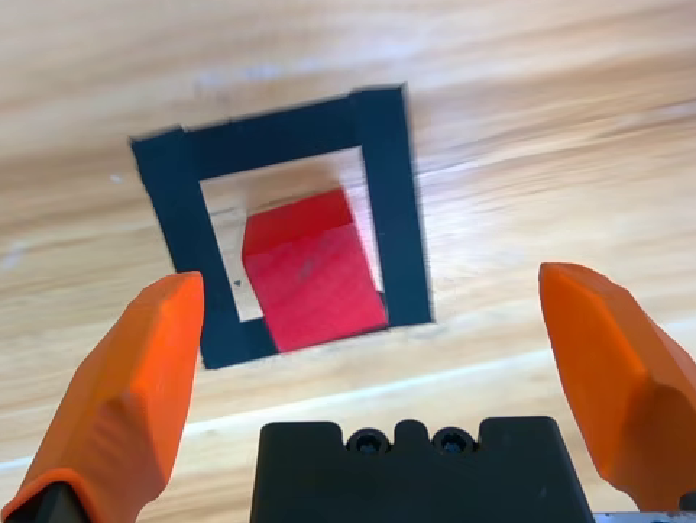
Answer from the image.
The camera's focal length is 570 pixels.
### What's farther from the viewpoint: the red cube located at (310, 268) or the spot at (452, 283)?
The spot at (452, 283) is the more distant one.

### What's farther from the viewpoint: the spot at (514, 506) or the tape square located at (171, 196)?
The tape square located at (171, 196) is the more distant one.

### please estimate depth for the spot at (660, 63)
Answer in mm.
The camera is 215 mm from the spot at (660, 63).

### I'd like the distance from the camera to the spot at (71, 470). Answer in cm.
About 8.0 cm from the camera.

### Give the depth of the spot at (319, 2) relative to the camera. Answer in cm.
19.4 cm.

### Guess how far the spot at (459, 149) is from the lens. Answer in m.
The depth is 0.220 m.

